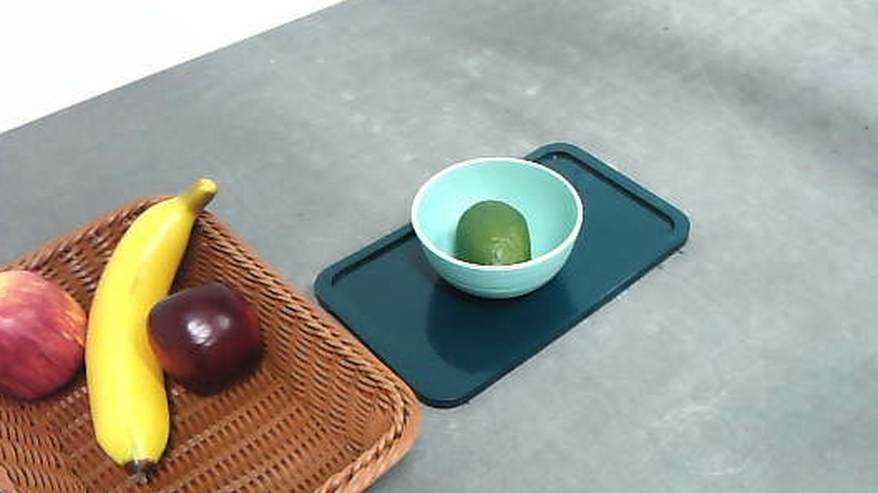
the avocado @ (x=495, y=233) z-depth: 20.2 in
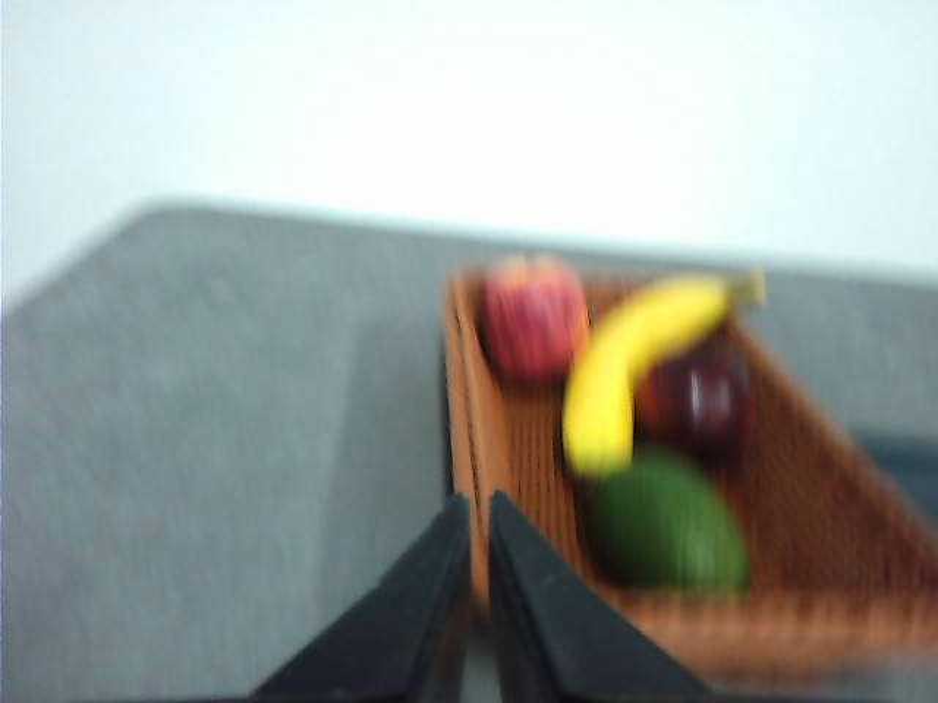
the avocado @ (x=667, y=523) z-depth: 11.5 in
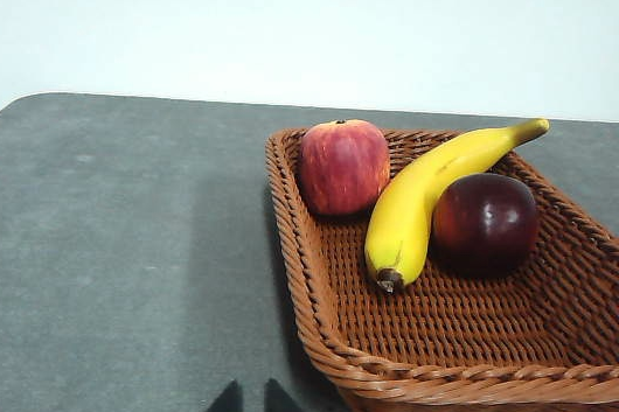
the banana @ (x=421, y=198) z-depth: 13.9 in
